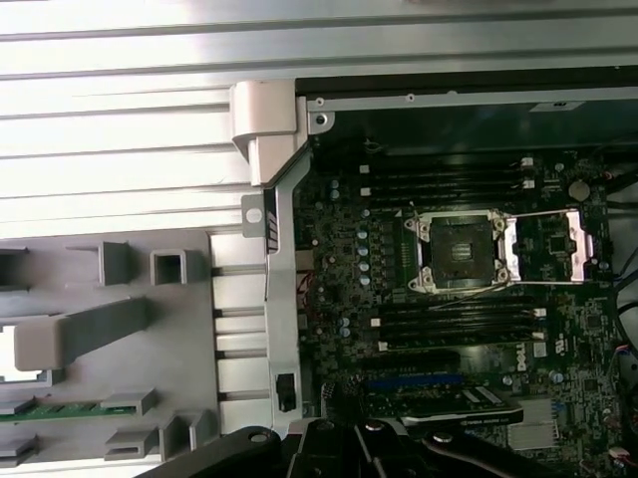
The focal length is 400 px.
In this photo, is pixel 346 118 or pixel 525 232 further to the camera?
pixel 525 232

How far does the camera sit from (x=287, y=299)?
209mm

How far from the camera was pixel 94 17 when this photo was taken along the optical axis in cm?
38.3

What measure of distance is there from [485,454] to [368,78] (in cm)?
18.5

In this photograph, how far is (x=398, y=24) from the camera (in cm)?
38.5

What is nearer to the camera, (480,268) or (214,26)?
(480,268)

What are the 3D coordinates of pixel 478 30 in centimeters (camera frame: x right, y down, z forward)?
(15.8, -21.1, 38.5)

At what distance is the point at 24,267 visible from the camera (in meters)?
0.370

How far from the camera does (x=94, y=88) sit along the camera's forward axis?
382 mm

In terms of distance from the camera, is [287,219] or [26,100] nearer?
[287,219]

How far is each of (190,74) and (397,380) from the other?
350 millimetres

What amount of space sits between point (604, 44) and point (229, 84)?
371 millimetres

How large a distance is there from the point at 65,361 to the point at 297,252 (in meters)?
0.177

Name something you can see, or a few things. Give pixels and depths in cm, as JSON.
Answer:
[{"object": "cpu", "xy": [23, 357], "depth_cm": 22.9}]

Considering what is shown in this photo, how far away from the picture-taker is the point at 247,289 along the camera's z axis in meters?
0.378

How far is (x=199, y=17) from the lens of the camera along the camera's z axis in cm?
38.4

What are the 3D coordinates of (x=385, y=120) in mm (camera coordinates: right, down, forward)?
(43, -78, 248)

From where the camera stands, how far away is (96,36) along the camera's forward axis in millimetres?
383
